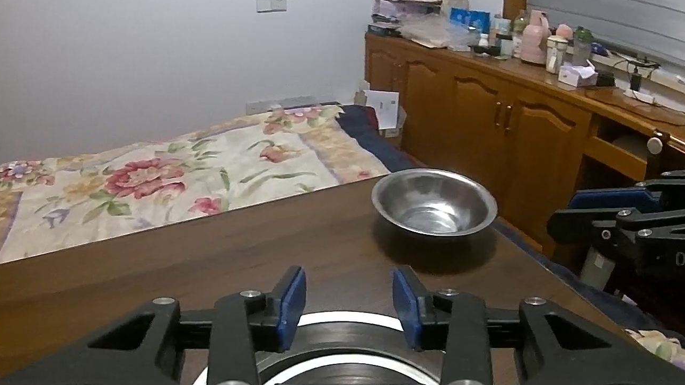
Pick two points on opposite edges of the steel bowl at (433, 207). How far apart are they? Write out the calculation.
Physical span ≈ 13.4 cm
Edge pixels: (372, 193), (496, 216)
Apparent span = √((496 − 372)² + (216 − 193)²) = 126 px
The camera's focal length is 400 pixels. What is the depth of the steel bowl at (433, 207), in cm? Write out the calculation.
Distance from the camera = focal length × physical span / apparent span = 400 × 13.4 / 126 = 42.5 cm
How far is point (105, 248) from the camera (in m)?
0.373
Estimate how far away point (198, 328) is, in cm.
9.1
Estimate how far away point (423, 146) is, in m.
2.019
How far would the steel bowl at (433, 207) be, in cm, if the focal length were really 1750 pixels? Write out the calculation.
Distance from the camera = focal length × physical span / apparent span = 1750 × 13.4 / 126 = 186.1 cm
